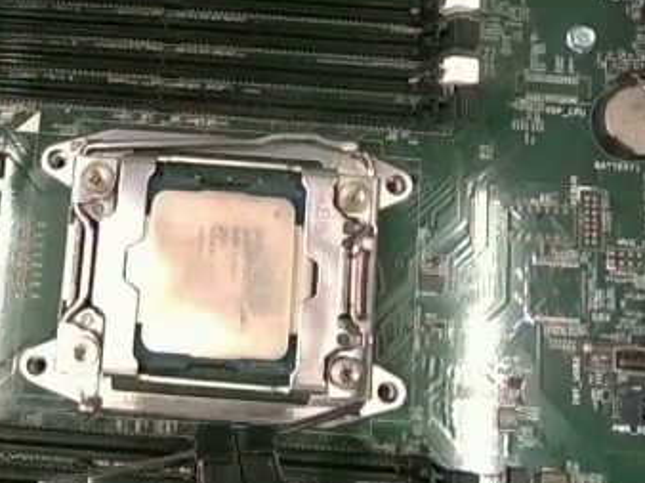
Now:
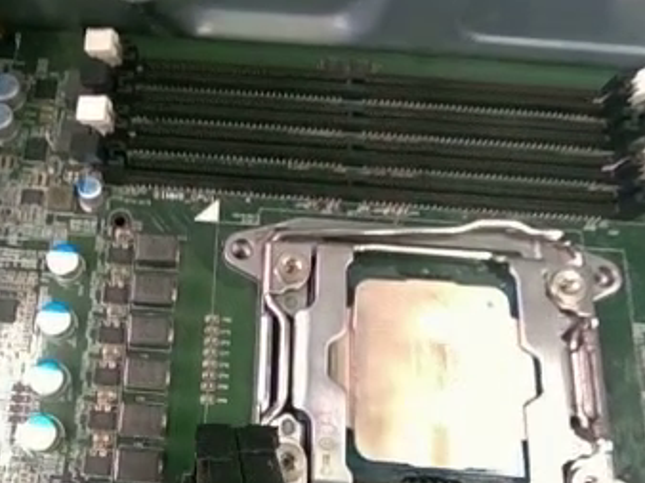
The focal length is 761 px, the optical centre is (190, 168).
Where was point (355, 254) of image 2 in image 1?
[158, 166]
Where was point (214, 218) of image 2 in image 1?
[35, 129]
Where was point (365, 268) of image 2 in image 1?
[167, 178]
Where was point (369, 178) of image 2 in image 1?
[183, 90]
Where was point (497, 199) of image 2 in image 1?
[306, 110]
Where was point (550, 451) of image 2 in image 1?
[316, 344]
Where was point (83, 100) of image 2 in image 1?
out of view
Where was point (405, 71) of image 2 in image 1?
out of view
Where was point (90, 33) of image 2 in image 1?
out of view
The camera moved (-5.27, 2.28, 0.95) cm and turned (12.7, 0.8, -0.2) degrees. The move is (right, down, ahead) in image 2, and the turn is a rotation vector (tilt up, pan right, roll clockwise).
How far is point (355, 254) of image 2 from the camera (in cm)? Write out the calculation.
In image 1: (158, 166)
Lens distortion: small
Corrected for the turn = (158, 166) rotated by (-12.7, -0.8, 0.2) degrees = (146, 337)
Disparity in x = 146 - 355 = -209 px
Pixels from centre = 146 - 190 = -44 px
Depth = (focal length * move right - pixels from centre * move ahead) / disparity = (761 * (-5.27) - (-44) * 0.95) / (-209) = (-4010.47 - (-41.8)) / (-209) = -3968.67 / (-209) = 19.0 cm
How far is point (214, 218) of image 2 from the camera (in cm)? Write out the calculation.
In image 1: (35, 129)
Lens distortion: small
Corrected for the turn = (35, 129) rotated by (-12.7, -0.8, 0.2) degrees = (22, 299)
Disparity in x = 22 - 214 = -192 px
Pixels from centre = 22 - 190 = -168 px
Depth = (focal length * move right - pixels from centre * move ahead) / disparity = (761 * (-5.27) - (-168) * 0.95) / (-192) = (-4010.47 - (-159.6)) / (-192) = -3850.87 / (-192) = 20.1 cm
